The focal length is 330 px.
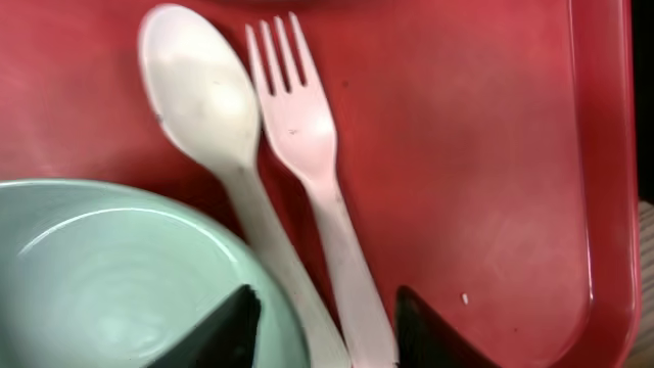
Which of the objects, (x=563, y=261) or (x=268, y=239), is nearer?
(x=268, y=239)

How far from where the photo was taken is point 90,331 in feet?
0.391

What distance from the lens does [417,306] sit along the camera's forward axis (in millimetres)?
78

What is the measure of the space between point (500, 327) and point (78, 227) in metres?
0.195

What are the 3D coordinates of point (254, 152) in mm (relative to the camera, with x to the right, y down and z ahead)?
(-27, -12, 122)

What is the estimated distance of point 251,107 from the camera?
0.119 metres

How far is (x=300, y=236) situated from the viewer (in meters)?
0.135

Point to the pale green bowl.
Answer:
(92, 276)

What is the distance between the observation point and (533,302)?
17.6 cm

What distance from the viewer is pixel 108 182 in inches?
4.60

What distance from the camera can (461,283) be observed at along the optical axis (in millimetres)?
162

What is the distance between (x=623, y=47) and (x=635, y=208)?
7.6 cm

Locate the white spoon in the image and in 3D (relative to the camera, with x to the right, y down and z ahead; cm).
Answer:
[199,92], at (-4.3, -3.1, 11.2)

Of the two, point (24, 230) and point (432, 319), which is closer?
point (432, 319)

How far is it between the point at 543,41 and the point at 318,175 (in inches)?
4.89

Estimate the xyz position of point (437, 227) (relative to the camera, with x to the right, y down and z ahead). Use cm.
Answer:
(5.1, 2.0, 15.4)

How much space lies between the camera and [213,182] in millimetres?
125

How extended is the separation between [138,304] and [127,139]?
6.0 cm
